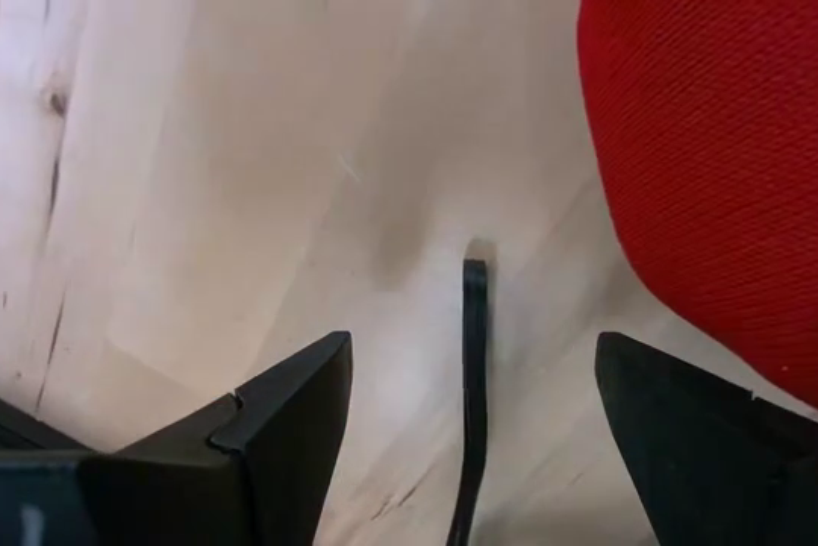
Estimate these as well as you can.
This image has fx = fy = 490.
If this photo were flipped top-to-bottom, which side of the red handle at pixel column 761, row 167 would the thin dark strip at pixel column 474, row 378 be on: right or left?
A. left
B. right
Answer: A
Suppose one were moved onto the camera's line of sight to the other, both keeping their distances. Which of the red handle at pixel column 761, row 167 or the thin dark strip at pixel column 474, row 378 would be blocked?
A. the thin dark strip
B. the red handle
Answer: A
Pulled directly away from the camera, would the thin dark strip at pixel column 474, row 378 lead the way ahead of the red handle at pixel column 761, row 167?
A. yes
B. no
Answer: A
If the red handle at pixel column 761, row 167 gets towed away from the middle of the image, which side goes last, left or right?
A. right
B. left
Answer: B
